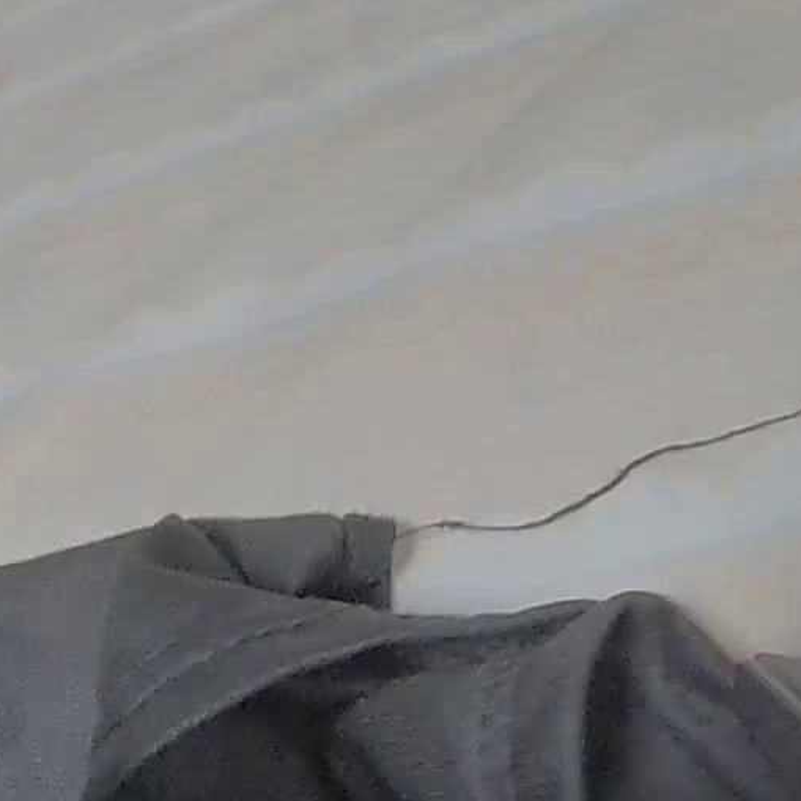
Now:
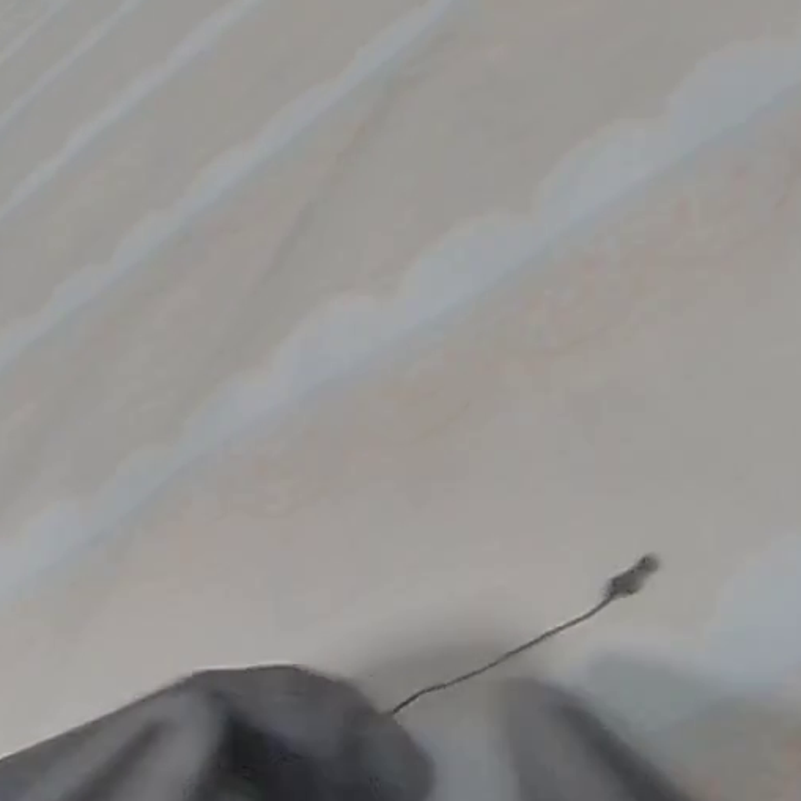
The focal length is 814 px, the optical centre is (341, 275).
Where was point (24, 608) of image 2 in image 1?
[206, 369]
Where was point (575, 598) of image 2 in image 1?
[783, 402]
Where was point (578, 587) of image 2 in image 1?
[786, 395]
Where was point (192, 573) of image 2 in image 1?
[420, 353]
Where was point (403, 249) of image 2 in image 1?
[638, 141]
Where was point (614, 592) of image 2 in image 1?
out of view
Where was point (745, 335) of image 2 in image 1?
out of view
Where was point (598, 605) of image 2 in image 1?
out of view
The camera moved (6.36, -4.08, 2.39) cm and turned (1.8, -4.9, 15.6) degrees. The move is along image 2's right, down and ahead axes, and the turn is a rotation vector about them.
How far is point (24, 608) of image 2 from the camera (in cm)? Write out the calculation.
Same point in image 1: (206, 369)
Lens distortion: too large to triangulate
Depth by eye ≈ 16.9 cm
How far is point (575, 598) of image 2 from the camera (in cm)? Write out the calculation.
Same point in image 1: (783, 402)
Lens distortion: too large to triangulate
Depth by eye ≈ 10.5 cm
